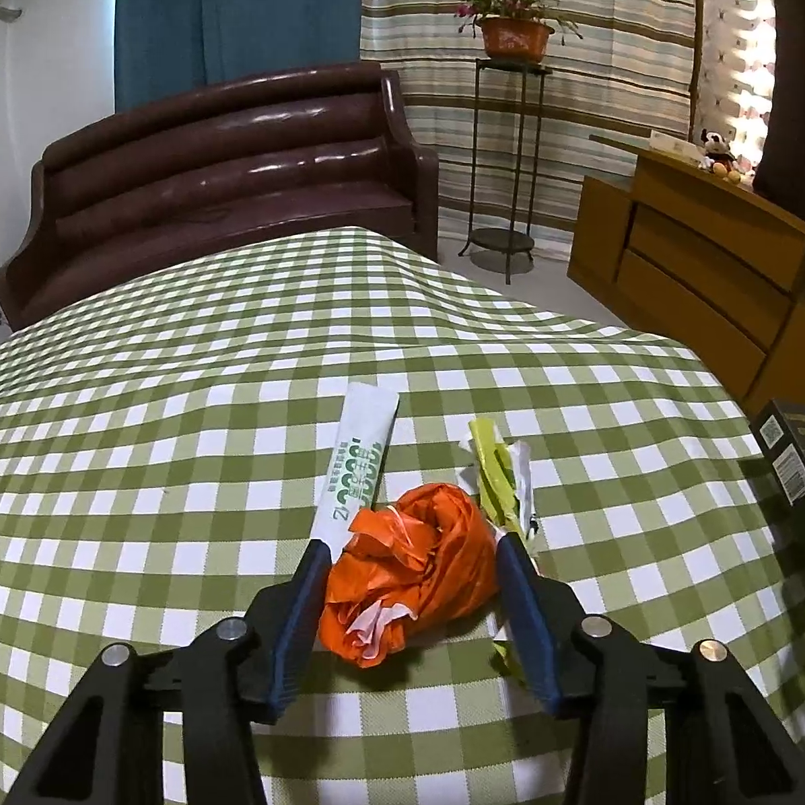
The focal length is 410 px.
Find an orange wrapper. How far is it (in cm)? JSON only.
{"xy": [415, 566], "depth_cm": 10.7}
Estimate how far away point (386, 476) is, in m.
0.17
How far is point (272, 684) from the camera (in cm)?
6.4
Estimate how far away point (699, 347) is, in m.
1.06
